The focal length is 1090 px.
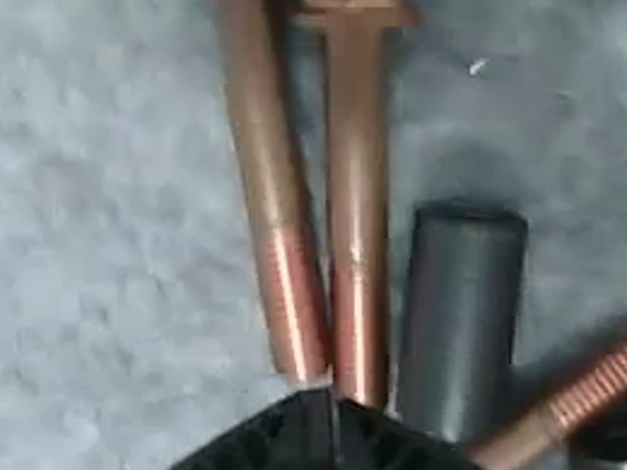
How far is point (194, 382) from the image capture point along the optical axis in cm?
19.0

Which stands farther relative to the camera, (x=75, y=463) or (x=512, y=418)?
(x=75, y=463)

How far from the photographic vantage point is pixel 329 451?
12.0 centimetres

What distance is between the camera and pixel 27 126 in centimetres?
18.4

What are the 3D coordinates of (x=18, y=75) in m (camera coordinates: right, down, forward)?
(-0.048, -0.026, 0.182)

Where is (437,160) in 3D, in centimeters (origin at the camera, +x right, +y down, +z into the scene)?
(2.0, -1.2, 17.6)

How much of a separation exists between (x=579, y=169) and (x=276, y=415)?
7.4 cm

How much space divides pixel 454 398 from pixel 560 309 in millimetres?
26

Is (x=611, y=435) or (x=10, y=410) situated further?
(x=10, y=410)

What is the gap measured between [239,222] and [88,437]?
0.048 m

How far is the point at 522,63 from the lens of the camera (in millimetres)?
170

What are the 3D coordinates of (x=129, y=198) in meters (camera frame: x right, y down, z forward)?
(-0.031, -0.006, 0.184)

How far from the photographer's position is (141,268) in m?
0.187

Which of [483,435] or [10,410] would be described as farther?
[10,410]

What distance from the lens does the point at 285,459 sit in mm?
116

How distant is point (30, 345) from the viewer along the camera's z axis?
193mm

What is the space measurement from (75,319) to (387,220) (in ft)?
0.190

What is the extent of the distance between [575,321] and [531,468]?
0.027 meters

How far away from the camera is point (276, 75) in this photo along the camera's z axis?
167 mm

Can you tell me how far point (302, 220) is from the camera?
0.174m

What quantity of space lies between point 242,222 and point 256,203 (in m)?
0.011
